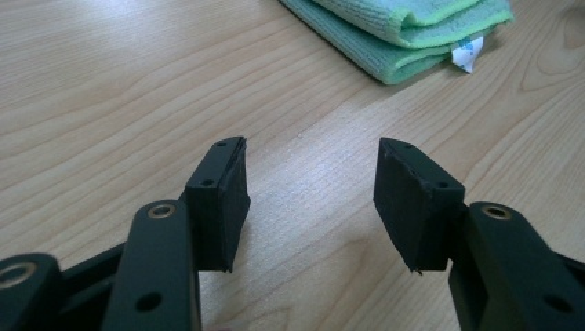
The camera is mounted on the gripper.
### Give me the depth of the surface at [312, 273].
around 10.6 cm

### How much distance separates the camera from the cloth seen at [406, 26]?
around 15.3 cm

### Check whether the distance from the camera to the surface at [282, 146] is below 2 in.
no

